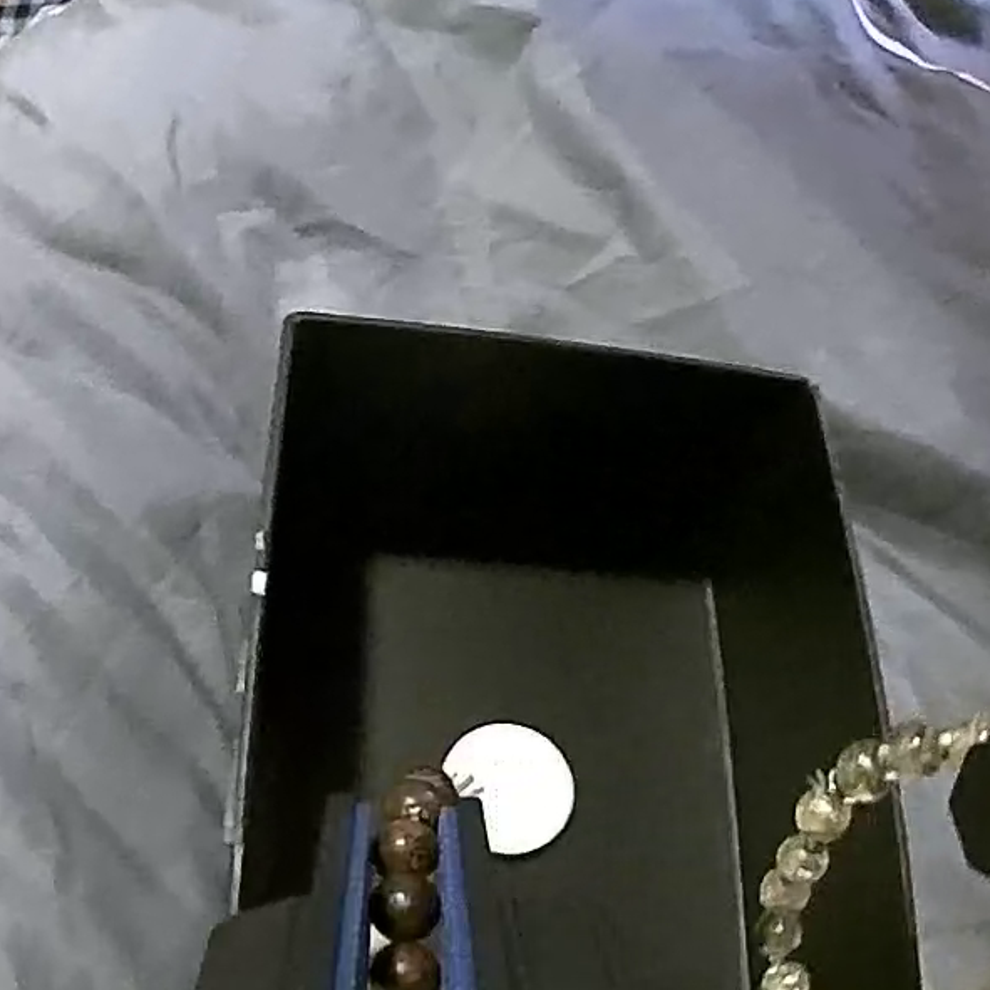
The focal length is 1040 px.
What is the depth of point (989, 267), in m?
0.33
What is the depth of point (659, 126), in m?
0.29
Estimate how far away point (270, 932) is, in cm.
9.7
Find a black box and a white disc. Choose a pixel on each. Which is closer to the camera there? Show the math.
Black box: at (588, 545), depth ≈ 26.0 cm
White disc: at (505, 764), depth ≈ 23.2 cm
Compare the depths: 23.2 < 26.0
Answer: white disc
